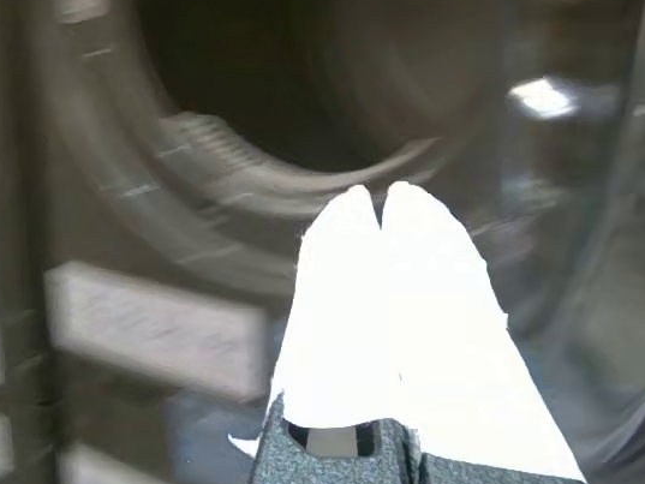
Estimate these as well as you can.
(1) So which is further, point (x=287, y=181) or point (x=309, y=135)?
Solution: point (x=309, y=135)
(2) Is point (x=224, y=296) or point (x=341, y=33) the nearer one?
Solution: point (x=224, y=296)
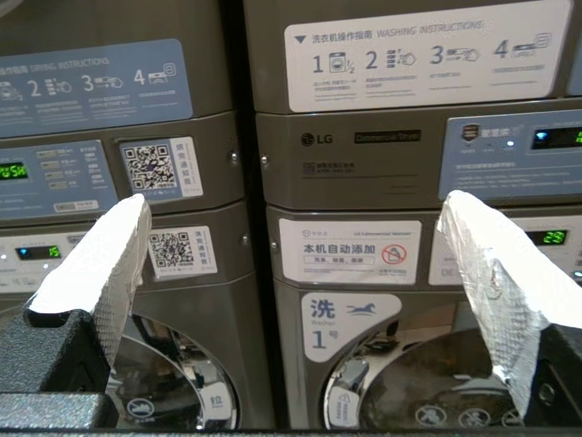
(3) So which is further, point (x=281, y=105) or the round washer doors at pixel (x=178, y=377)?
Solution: round washer doors at pixel (x=178, y=377)
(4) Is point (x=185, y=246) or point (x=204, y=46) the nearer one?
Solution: point (x=204, y=46)
